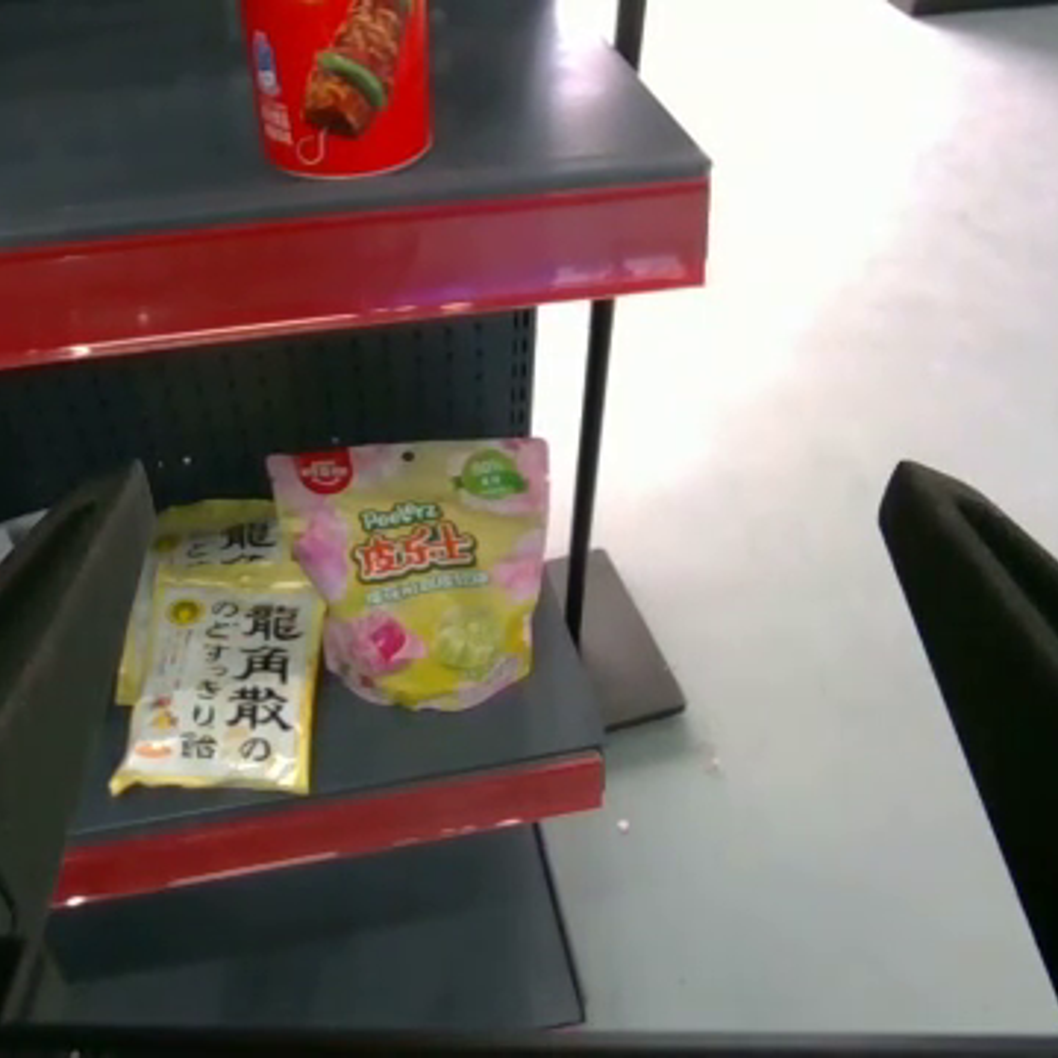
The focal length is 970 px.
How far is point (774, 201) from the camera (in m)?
2.388
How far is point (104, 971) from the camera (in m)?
1.003
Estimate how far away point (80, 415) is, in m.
0.755
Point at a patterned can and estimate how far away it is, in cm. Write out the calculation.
Pixel: (339, 48)
Endpoints: (257, 88), (427, 88)
Size in pixels = 427 - 257 = 170 px
True size ~ 6.2 cm
Depth = focal length * true size / size in pixels = 970 * 6.2 / 170 = 35.4 cm
